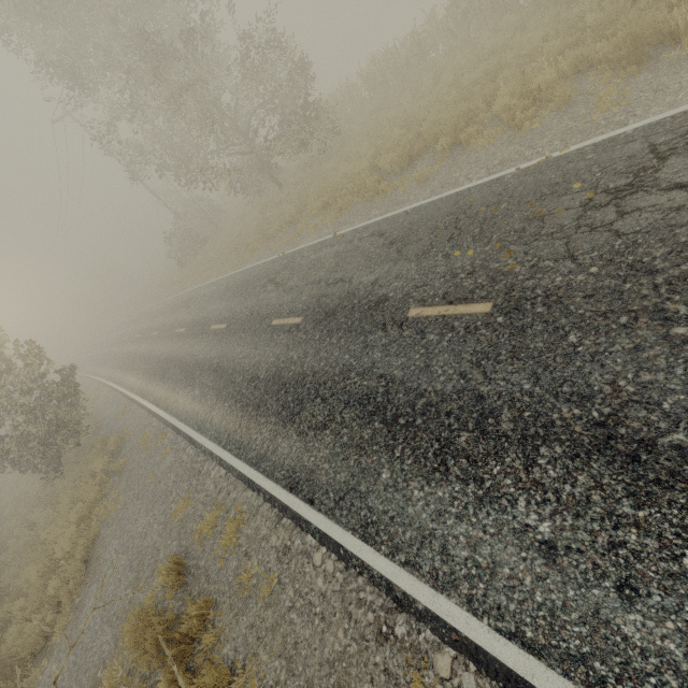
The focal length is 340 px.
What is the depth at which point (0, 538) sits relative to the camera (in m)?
15.2

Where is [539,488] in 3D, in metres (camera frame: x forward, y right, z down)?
(3.33, 1.89, 1.40)

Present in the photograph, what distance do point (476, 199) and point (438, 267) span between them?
1885 millimetres

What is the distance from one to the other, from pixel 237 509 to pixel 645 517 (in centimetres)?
584

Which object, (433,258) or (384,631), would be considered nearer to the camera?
(384,631)

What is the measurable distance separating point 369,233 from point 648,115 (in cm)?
574

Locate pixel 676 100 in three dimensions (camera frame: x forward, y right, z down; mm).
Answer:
(5336, 5161, -3777)

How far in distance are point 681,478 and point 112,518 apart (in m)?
12.4

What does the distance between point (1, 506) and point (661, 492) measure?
29425 mm

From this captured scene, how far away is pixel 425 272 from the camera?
6.53 m

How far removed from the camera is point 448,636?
127 inches

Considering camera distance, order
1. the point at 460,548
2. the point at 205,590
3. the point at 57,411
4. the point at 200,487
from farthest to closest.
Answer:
the point at 57,411 → the point at 200,487 → the point at 205,590 → the point at 460,548

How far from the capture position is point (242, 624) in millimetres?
4922

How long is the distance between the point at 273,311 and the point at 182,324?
931cm

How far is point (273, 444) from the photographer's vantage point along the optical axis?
6594 millimetres

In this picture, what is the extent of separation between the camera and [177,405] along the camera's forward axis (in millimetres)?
11250

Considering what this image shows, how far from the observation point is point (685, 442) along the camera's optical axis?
111 inches

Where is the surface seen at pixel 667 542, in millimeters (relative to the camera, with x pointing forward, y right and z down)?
(2596, 2438, 1497)

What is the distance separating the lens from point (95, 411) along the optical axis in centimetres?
2002

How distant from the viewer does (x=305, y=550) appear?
491cm

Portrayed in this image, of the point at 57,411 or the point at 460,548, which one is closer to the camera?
the point at 460,548

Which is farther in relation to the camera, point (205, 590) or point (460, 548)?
point (205, 590)

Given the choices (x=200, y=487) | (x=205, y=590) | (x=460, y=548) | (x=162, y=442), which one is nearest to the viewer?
(x=460, y=548)
